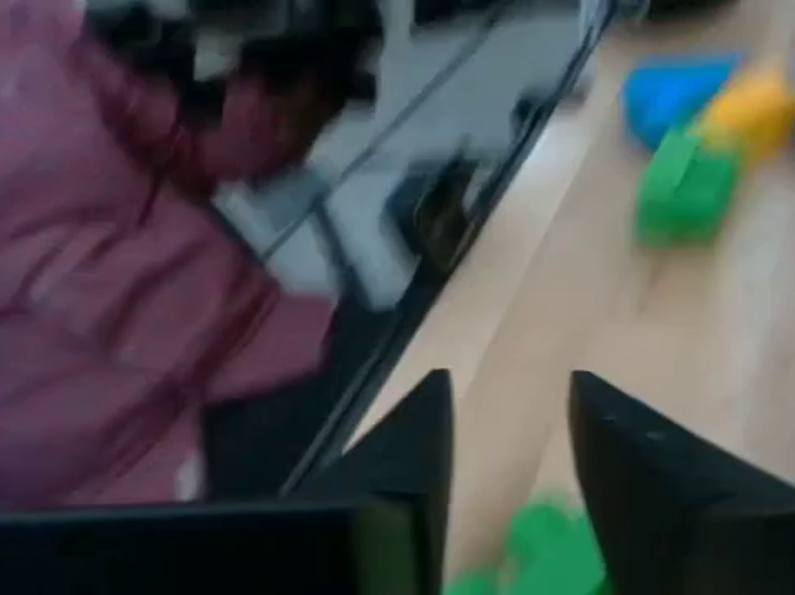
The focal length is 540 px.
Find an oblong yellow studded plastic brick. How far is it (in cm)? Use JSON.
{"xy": [751, 115], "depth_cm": 28.3}
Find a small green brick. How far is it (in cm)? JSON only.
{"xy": [687, 184], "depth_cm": 25.9}
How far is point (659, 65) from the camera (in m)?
0.345
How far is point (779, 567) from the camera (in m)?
0.046
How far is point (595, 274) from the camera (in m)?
0.276
